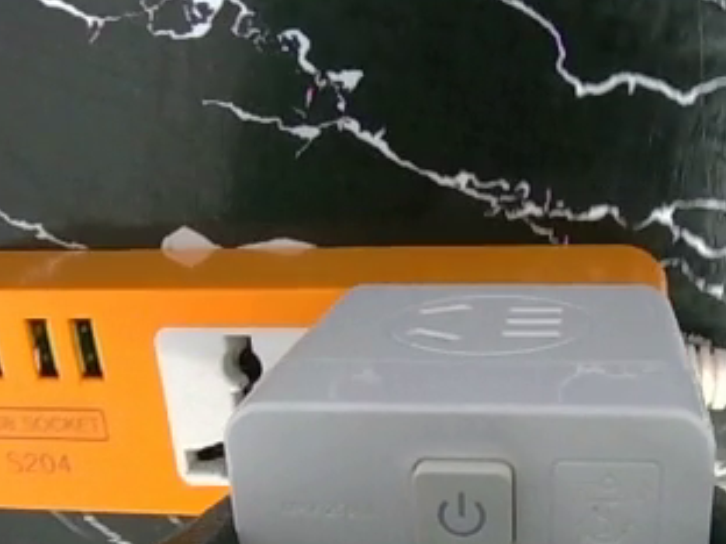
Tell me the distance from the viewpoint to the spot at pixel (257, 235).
From where the picture was taken, the spot at pixel (257, 235) is about 0.203 meters away.
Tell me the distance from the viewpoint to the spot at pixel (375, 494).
From where the picture was taken, the spot at pixel (375, 494) is about 0.110 meters away.
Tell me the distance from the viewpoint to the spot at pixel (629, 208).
From where the picture was taken, the spot at pixel (629, 208) is about 0.181 meters away.
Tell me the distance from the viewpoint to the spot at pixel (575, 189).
From where the picture was taken, the spot at pixel (575, 189) is about 0.183 meters away.
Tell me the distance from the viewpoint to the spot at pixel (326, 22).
From where the picture was taken, the spot at pixel (326, 22) is about 0.188 meters away.
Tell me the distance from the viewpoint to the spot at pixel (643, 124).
From where the picture was taken, the spot at pixel (643, 124) is about 0.176 meters away.
